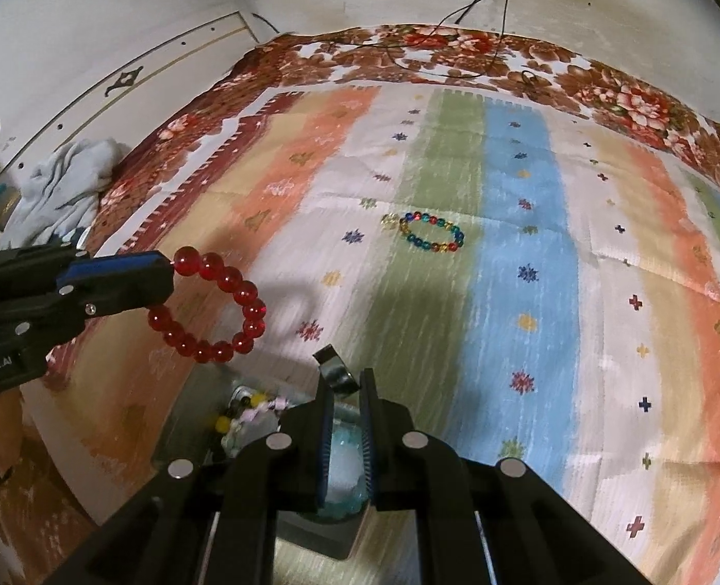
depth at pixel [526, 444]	0.20 m.
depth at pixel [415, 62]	0.66 m.
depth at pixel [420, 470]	0.07 m.
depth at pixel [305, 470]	0.07 m.
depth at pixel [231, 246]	0.36 m.
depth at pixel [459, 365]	0.25 m.
